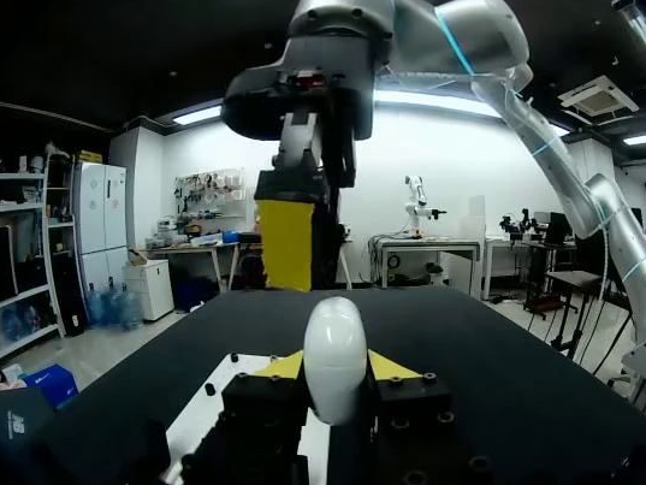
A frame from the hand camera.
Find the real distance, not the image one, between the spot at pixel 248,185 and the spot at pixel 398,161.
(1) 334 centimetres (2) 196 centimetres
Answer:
2
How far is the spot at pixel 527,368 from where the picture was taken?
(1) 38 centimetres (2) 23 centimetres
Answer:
2
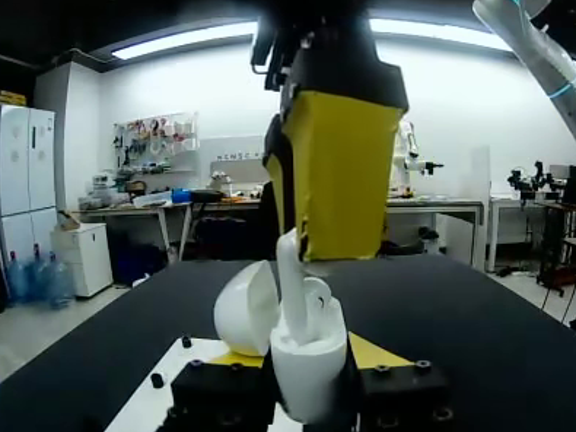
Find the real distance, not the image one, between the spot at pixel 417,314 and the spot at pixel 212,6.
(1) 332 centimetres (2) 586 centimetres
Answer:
1
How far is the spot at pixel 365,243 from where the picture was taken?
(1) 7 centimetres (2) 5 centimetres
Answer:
1
